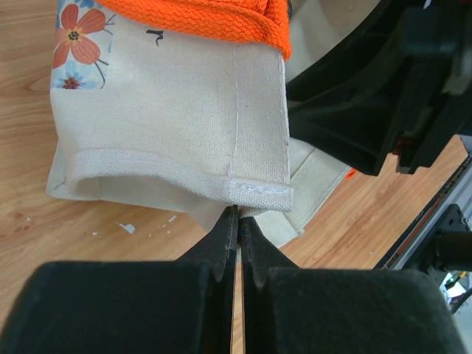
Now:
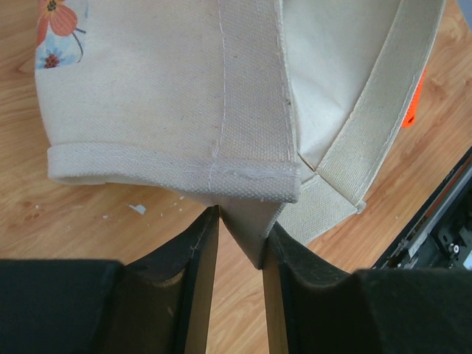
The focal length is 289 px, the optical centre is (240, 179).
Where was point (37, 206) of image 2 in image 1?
[29, 219]
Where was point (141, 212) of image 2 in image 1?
[131, 232]
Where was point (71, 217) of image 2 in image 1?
[60, 231]
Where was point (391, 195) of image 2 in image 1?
[367, 231]
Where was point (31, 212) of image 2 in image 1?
[21, 224]
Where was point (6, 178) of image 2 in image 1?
[1, 188]
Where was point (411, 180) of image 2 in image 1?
[384, 218]
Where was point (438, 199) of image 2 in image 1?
[409, 238]
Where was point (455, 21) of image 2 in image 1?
hidden
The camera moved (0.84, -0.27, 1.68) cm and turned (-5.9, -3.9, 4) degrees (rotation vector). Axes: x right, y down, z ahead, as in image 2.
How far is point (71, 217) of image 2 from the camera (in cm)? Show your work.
Same point in image 1: (60, 231)
Lens distortion: small
With the camera's turn undone = (60, 231) rotated by (5.9, 3.9, -4) degrees = (91, 210)
Parallax in x = 91 − 71 = 20 px
Pixels from centre = 91 − 240 = -149 px
Depth = (focal length × move right − pixels from centre × move ahead) ÷ parallax = (289 × 0.84 − (-149) × 1.68) ÷ 20 = (242.76 − (-250.32)) ÷ 20 = 493.08 ÷ 20 = 24.7 cm
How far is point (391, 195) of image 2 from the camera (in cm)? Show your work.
Same point in image 1: (367, 231)
Lens distortion: small
With the camera's turn undone = (367, 231) rotated by (5.9, 3.9, -4) degrees = (392, 192)
Parallax in y = 192 − 195 = -3 px, too small to triangulate
Estimated depth ≈ 38.5 cm
